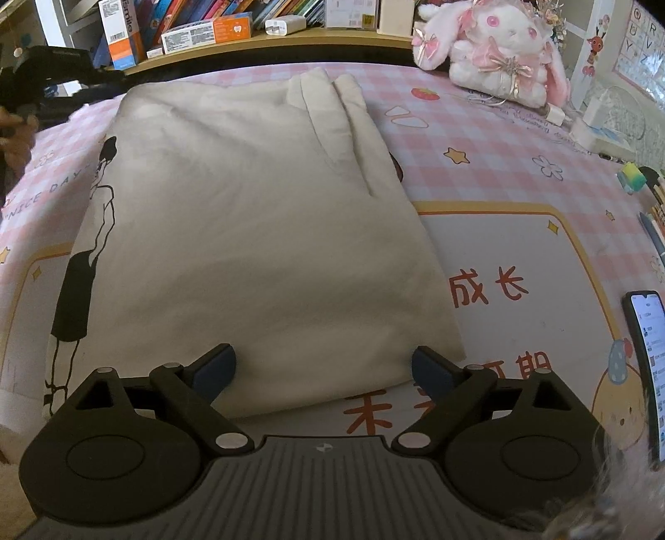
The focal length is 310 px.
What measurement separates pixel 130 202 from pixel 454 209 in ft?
0.80

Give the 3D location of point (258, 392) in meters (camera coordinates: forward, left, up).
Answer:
(0.137, 0.030, -0.054)

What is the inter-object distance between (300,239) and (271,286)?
33 millimetres

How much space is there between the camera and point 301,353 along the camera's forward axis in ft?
0.48

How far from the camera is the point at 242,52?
0.39m

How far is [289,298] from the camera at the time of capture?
0.15 meters

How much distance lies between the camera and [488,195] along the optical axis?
0.23 meters

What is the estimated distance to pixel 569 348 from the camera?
156 millimetres

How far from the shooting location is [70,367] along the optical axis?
14.1 centimetres

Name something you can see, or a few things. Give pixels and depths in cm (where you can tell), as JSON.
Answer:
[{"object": "cream T-shirt", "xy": [258, 233], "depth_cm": 17.7}, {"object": "pink checked tablecloth", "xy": [478, 137], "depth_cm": 27.7}, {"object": "phone", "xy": [648, 366]}, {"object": "plush rabbit", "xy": [495, 50], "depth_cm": 28.1}]

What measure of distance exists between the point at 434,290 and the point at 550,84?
42.1cm

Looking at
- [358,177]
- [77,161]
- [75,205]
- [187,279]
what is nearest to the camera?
[187,279]

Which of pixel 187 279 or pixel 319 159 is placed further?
pixel 319 159

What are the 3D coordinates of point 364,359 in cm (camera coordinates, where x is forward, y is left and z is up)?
(14.4, -2.1, -3.9)

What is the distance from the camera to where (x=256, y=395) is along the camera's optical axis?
0.450ft

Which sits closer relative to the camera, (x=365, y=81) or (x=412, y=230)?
(x=412, y=230)

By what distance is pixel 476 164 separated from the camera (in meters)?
0.25

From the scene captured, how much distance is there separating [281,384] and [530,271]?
18.5 centimetres
